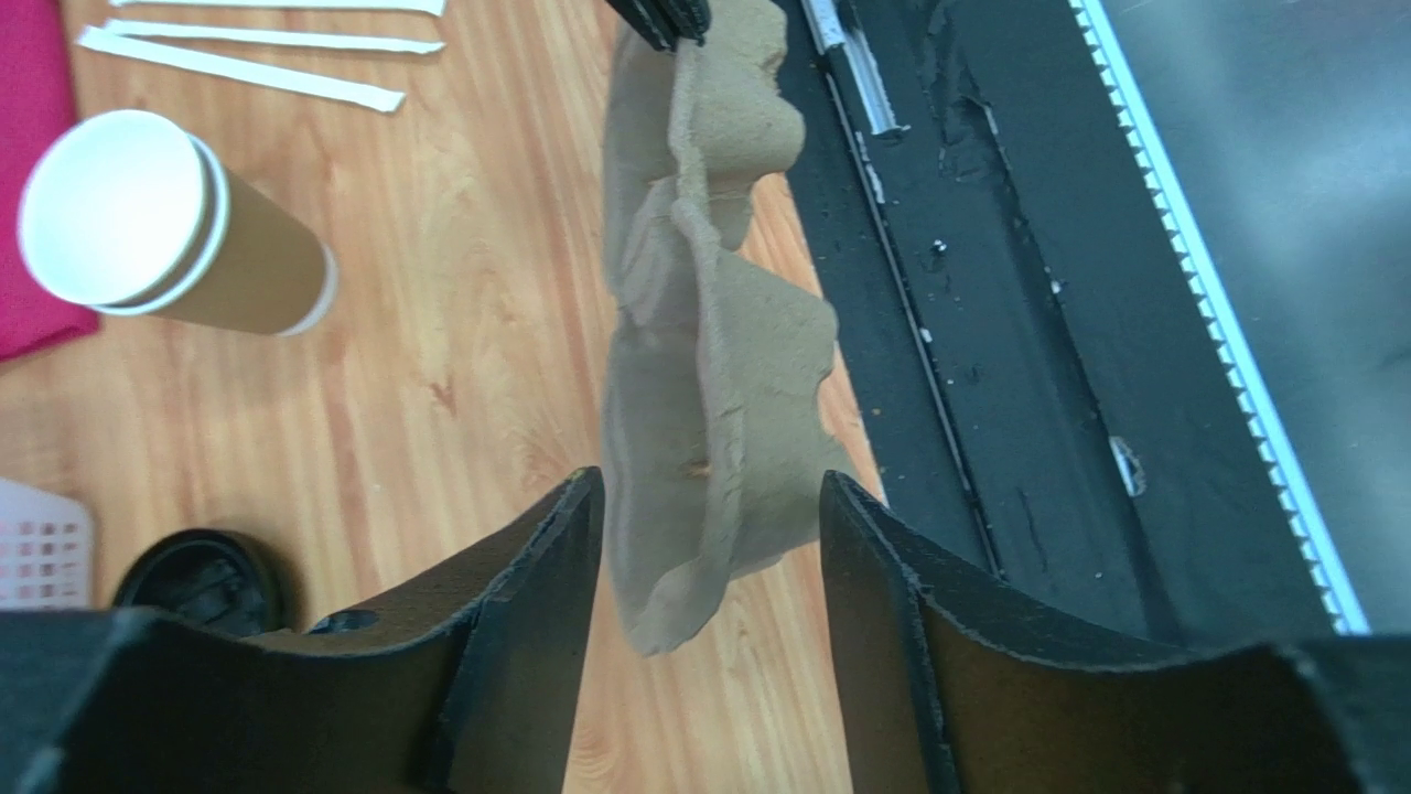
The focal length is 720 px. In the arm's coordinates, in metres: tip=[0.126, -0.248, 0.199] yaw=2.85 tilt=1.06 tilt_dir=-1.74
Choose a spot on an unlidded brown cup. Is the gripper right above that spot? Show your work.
Unlidded brown cup: at (149, 232)
Going straight down, the gripper lands at: (712, 494)
Offset right in the picture ≈ -0.263 m
Offset up in the picture ≈ 0.114 m
Picture right, in the arm's axes = (cos(yaw), sin(yaw)) = (cos(2.85), sin(2.85)) = (-0.958, 0.287)
Picture up, in the arm's axes = (-sin(yaw), cos(yaw)) = (-0.287, -0.958)
Move = offset right × picture right + offset up × picture up = -0.263 × (-0.958, 0.287) + 0.114 × (-0.287, -0.958) = (0.219, -0.185) m
Goal = tip + move = (0.126, -0.248) + (0.219, -0.185) = (0.345, -0.433) m
Distance to move = √(0.219² + (-0.185)²) = 0.287 m
Lined up (within 0.02 m)? 0.287 ≥ 0.02, so no
